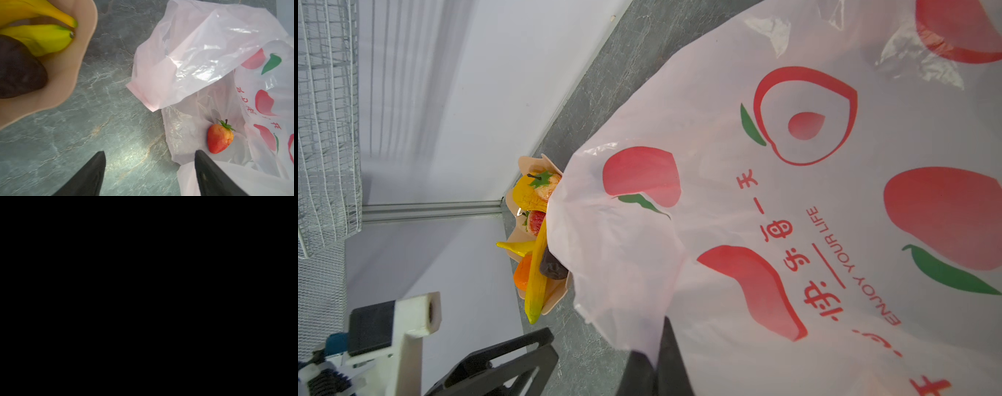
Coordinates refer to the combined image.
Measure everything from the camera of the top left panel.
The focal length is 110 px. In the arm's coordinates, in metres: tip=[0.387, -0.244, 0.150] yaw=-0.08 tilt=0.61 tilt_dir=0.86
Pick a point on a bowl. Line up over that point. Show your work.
Bowl: at (68, 72)
Going straight down, the gripper lands at: (120, 123)
Error right in the image ≈ -0.071 m
Error up in the image ≈ 0.076 m
Image right, in the arm's axes = (cos(yaw), sin(yaw)) = (cos(-0.08), sin(-0.08)) = (0.997, -0.080)
Image up, in the arm's axes = (-sin(yaw), cos(yaw)) = (0.080, 0.997)
Move = error right · image right + error up · image up = -0.071 · (0.997, -0.080) + 0.076 · (0.080, 0.997) = (-0.065, 0.081) m
New position = tip + move = (0.387, -0.244) + (-0.065, 0.081) = (0.322, -0.163) m
Length of the move = √((-0.065)² + 0.081²) = 0.104 m
Lined up to begin with (within 0.02 m)? 0.104 ≥ 0.02, so no
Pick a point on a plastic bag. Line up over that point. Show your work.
Plastic bag: at (194, 51)
Going straight down, the gripper lands at: (120, 123)
Error right in the image ≈ 0.045 m
Error up in the image ≈ 0.087 m
Image right, in the arm's axes = (cos(yaw), sin(yaw)) = (cos(-0.08), sin(-0.08)) = (0.997, -0.080)
Image up, in the arm's axes = (-sin(yaw), cos(yaw)) = (0.080, 0.997)
Move = error right · image right + error up · image up = 0.045 · (0.997, -0.080) + 0.087 · (0.080, 0.997) = (0.052, 0.083) m
New position = tip + move = (0.387, -0.244) + (0.052, 0.083) = (0.439, -0.161) m
Length of the move = √(0.052² + 0.083²) = 0.098 m
Lined up to begin with (within 0.02 m)? 0.098 ≥ 0.02, so no
